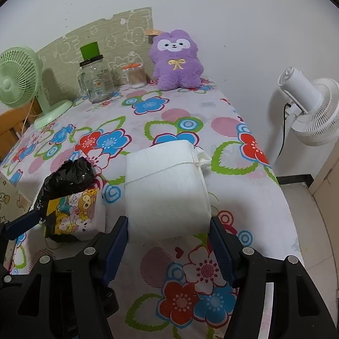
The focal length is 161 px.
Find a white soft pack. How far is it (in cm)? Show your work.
Position in the image: (166, 193)
Endpoints: (123, 193), (207, 191)
Size in the image = √((207 - 123)² + (193 - 191)²) = 84 px
Real size ≈ 6.9 cm
Depth = focal length × real size / size in the image = 161 × 6.9 / 84 = 13.2 cm
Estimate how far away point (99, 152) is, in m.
0.242
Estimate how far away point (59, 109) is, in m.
0.422
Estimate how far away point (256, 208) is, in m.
0.149
